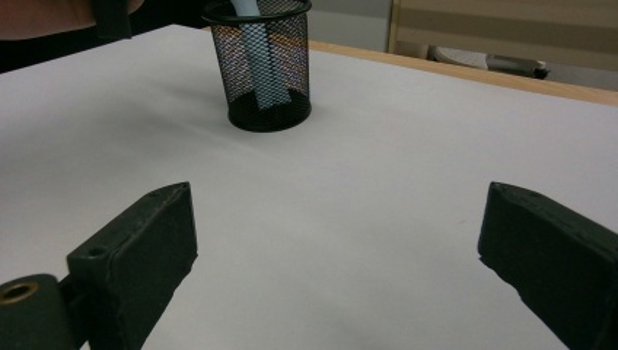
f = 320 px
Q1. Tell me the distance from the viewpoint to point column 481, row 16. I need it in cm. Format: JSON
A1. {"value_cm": 118.4}

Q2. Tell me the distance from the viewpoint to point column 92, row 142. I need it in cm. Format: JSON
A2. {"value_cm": 28.8}

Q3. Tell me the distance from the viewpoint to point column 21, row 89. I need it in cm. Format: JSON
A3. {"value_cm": 39.1}

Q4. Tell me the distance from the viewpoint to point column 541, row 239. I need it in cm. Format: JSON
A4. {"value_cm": 7.2}

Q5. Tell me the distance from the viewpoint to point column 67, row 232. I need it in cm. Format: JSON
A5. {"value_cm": 20.3}

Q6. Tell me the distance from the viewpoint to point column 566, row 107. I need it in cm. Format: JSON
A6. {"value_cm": 30.0}

